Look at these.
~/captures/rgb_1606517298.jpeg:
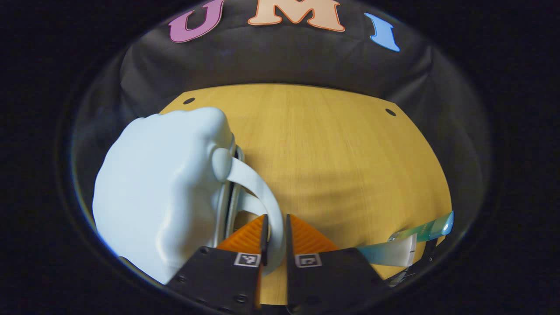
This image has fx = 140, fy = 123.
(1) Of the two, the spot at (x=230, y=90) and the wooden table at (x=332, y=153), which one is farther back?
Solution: The spot at (x=230, y=90).
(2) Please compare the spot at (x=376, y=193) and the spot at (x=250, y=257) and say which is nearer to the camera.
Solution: The spot at (x=250, y=257), it seems.
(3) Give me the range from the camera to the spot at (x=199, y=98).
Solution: 45.8 centimeters.
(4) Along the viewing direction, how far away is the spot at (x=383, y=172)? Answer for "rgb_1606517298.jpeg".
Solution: 26.9 centimeters or so.
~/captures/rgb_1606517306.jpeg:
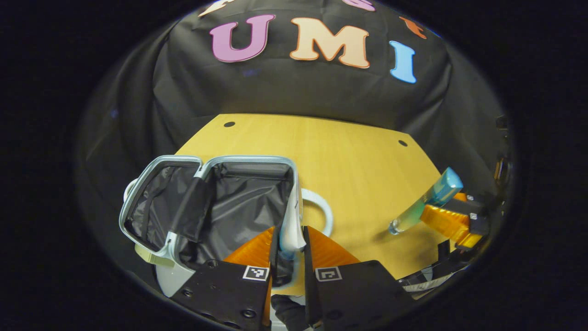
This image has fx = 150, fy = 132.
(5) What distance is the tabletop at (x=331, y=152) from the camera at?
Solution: Somewhere near 49.5 centimeters.
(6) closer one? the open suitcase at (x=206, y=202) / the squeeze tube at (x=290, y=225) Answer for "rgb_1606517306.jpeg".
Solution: The squeeze tube, I think.
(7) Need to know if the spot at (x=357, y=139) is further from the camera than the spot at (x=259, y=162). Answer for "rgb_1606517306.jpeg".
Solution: Yes.
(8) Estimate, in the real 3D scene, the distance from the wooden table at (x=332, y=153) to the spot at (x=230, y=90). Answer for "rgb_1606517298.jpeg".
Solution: approx 48.1 centimeters
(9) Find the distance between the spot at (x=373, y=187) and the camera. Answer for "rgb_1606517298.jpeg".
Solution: 24.7 centimeters, roughly.
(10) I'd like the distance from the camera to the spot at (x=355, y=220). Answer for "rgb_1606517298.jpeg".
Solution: The camera is 20.8 centimeters from the spot at (x=355, y=220).
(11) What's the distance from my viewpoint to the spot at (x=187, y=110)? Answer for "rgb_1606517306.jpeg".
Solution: I'd estimate 63.5 centimeters.
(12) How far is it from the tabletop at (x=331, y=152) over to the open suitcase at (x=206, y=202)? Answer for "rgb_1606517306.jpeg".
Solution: Roughly 41.7 centimeters in a straight line.
